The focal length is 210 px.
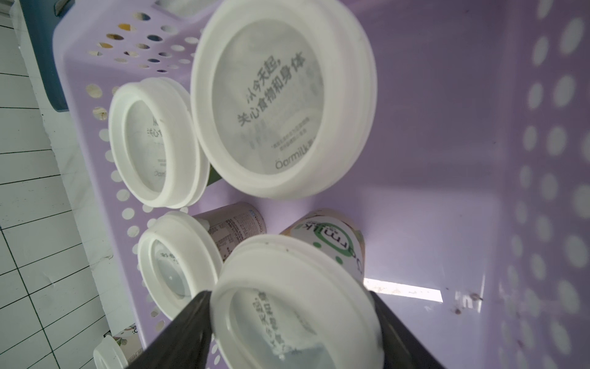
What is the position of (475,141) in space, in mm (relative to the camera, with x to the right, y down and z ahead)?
(95, -20, 104)

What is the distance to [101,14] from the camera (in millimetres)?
104

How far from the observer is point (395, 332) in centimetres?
7.1

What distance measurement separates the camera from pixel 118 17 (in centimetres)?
10.6

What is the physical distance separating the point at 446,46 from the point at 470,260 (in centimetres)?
10.7

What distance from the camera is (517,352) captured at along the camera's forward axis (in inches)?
4.58

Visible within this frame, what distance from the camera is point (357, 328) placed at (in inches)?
2.72

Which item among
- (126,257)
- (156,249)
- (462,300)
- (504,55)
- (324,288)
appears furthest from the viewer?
(126,257)

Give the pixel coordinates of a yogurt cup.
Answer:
(296, 323)

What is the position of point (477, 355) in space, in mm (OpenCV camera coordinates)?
(116, 97, 126)

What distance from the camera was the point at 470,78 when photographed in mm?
100

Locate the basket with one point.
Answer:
[558,159]

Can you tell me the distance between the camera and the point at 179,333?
0.070 m

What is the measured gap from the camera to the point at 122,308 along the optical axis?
1.460 feet

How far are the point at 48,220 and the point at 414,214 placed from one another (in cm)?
70.1

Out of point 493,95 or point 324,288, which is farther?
point 493,95

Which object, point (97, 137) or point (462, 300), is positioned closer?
point (462, 300)

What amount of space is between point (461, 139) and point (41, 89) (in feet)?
2.120

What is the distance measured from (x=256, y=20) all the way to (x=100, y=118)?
158 millimetres
